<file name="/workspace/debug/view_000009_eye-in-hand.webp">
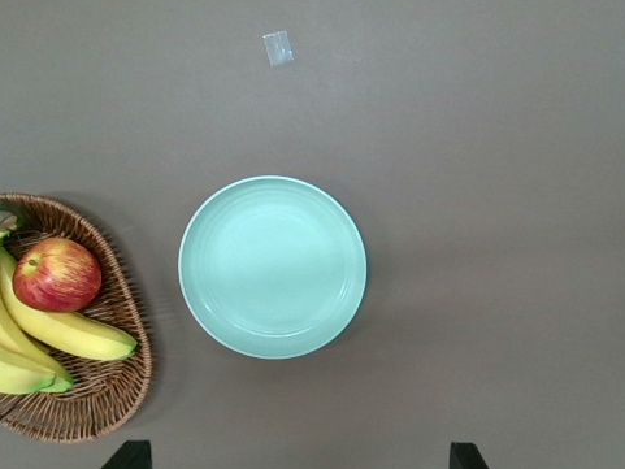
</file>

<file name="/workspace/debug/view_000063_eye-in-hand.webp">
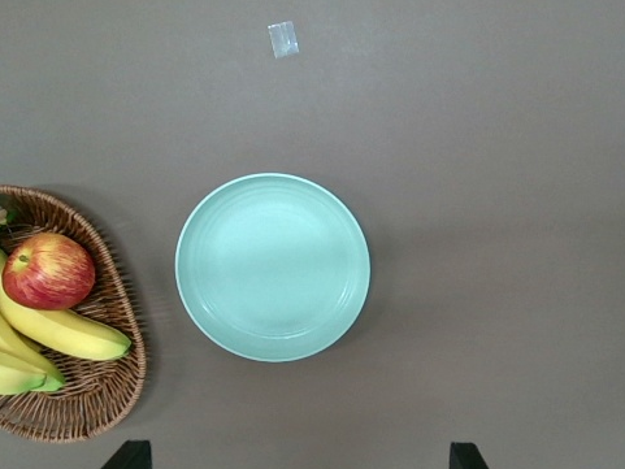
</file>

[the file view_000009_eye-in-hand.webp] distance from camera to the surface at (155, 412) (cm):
58.6
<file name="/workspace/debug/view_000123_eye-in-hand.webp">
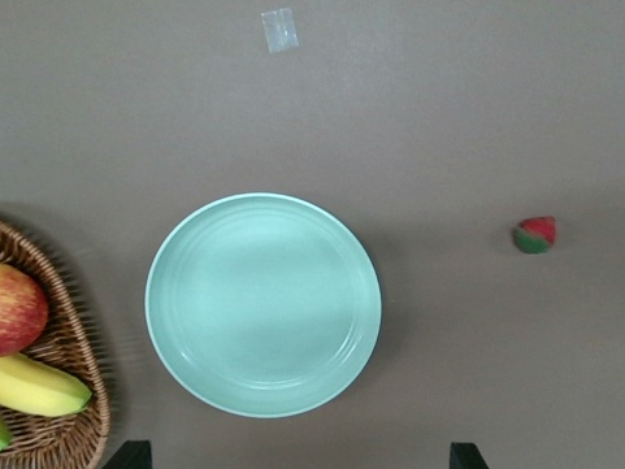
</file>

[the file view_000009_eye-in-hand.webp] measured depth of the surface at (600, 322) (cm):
56.0
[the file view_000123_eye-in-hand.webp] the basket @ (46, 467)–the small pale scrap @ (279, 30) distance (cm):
44.0
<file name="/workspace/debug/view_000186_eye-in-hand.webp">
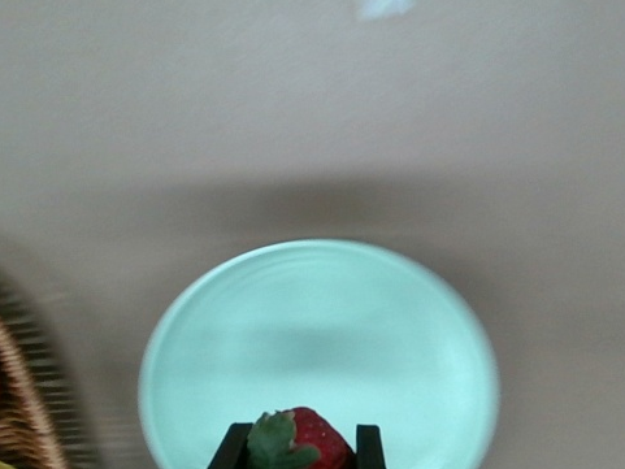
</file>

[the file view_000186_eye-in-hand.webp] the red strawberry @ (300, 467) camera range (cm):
12.7
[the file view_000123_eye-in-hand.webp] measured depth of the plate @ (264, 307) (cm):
44.3
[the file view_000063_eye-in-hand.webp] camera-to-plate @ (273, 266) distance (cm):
53.4
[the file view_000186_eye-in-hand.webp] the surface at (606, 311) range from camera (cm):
28.6
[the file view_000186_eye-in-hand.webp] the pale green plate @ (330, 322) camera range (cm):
28.9
